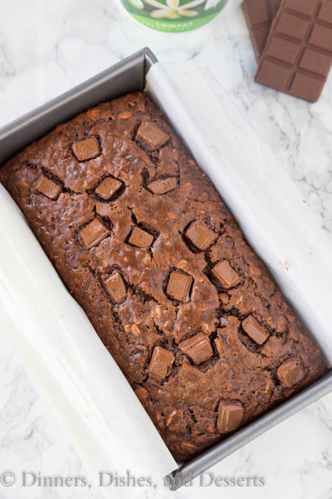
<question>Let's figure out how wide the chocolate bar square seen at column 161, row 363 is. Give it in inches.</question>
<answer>I'd put it at 0.6 in.</answer>
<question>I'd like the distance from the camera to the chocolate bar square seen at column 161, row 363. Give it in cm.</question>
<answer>That's 52.9 cm.</answer>
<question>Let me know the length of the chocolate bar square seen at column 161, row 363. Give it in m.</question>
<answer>I make the chocolate bar square seen at column 161, row 363 about 0.022 m.</answer>
